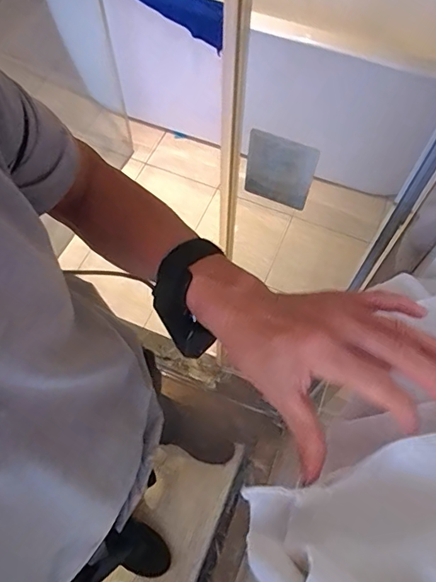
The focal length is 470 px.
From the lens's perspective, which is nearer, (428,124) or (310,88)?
(428,124)

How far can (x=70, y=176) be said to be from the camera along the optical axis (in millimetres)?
363

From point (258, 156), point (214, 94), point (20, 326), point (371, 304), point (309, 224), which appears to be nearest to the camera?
point (20, 326)

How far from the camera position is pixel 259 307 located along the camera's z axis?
13.79 inches

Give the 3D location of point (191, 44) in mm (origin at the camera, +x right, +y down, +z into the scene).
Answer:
(-68, -645, 1208)

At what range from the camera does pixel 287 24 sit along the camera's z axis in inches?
47.24

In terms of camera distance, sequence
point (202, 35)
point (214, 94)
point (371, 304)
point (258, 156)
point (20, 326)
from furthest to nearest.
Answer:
point (214, 94) → point (202, 35) → point (258, 156) → point (371, 304) → point (20, 326)

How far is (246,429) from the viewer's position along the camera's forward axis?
1313 millimetres

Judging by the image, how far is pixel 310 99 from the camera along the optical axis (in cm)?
141.6

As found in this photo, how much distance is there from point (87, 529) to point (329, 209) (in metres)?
1.385

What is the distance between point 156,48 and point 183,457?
110.4 cm

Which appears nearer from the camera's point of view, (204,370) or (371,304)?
(371,304)

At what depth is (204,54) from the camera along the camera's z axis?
1.217 metres

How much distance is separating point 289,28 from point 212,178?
0.553 metres

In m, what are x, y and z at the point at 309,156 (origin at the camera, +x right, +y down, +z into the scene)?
(0.095, -0.140, 0.485)

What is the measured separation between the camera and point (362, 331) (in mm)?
315

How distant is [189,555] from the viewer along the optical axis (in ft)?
3.952

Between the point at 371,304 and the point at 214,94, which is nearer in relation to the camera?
the point at 371,304

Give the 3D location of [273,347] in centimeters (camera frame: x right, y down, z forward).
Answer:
(3.9, 3.8, 32.7)

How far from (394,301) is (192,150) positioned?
1.387 m

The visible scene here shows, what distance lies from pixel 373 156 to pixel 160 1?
75.1 centimetres

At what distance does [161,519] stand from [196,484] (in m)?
0.120

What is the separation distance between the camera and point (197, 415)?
1325 mm
